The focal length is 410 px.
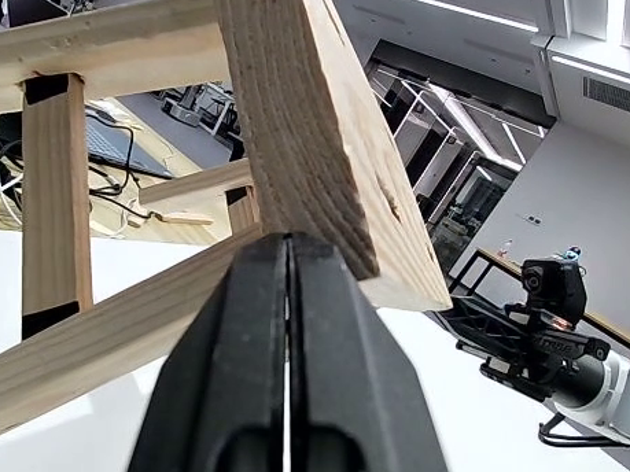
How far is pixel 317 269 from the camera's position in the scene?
0.254ft

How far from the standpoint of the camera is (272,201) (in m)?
0.106

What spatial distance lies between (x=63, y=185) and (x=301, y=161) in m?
0.118

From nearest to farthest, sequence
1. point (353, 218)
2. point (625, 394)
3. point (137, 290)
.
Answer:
point (353, 218)
point (137, 290)
point (625, 394)

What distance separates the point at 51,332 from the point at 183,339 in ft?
0.308

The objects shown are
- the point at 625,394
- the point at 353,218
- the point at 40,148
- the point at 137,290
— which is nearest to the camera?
the point at 353,218

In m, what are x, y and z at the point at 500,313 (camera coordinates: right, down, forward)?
(0.137, 0.058, 0.319)

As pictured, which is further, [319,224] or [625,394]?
[625,394]

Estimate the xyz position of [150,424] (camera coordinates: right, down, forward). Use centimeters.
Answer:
(-2.2, 2.5, 5.4)

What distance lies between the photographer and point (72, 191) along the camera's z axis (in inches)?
6.54

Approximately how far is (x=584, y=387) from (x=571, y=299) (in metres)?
0.065

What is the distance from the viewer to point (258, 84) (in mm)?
115

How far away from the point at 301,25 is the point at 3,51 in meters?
0.139

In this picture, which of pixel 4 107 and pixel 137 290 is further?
pixel 4 107

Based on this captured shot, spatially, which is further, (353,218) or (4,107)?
(4,107)

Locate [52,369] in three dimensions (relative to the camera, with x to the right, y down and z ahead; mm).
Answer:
(-83, 42, 127)

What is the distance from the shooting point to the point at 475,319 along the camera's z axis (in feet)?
1.032

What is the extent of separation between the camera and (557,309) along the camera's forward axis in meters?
0.324

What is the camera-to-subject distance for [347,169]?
10.1 centimetres

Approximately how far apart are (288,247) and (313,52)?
56 mm

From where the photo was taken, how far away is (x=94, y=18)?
0.163 m

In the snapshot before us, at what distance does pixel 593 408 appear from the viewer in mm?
328

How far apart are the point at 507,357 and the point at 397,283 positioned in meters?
0.248
